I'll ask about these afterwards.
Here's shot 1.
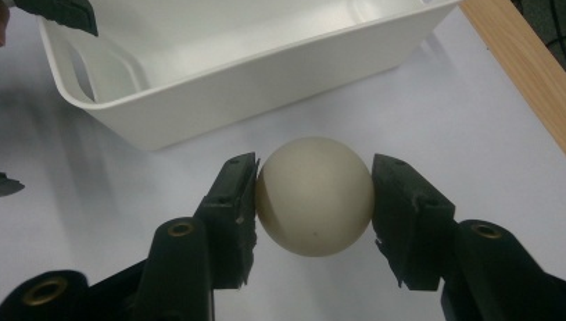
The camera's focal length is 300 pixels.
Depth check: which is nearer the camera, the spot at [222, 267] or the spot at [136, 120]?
The spot at [222, 267]
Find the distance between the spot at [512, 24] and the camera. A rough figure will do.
About 36 cm
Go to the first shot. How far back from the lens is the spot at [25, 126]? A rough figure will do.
About 24 cm
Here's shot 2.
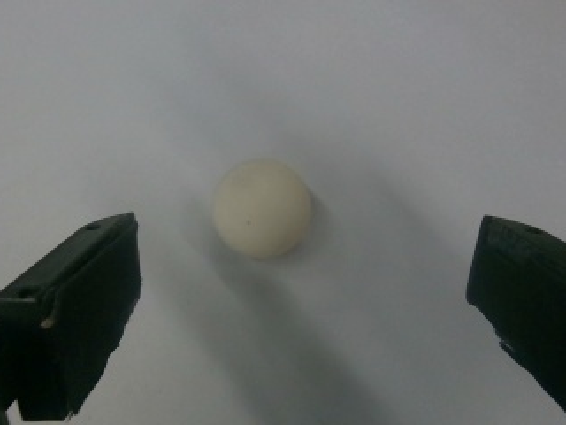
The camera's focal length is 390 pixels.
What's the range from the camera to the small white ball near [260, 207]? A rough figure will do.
About 14 cm
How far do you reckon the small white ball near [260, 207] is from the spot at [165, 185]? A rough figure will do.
About 6 cm
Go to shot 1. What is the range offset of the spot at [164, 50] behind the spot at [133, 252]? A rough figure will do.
About 4 cm
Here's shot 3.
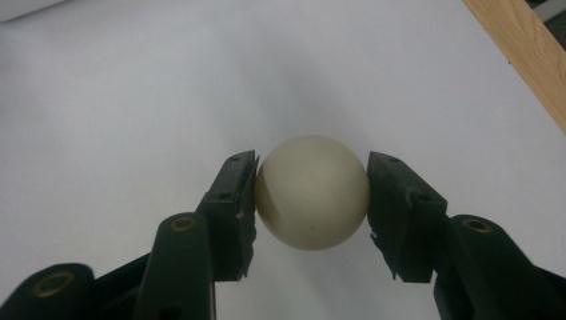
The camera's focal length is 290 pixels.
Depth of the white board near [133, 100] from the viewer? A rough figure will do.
About 21 cm
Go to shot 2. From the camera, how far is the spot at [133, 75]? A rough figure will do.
About 19 cm
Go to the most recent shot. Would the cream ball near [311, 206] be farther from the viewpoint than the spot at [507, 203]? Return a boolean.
False
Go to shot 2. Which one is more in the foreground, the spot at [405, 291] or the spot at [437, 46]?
The spot at [405, 291]
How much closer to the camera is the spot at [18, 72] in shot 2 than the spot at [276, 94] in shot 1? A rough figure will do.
5 cm
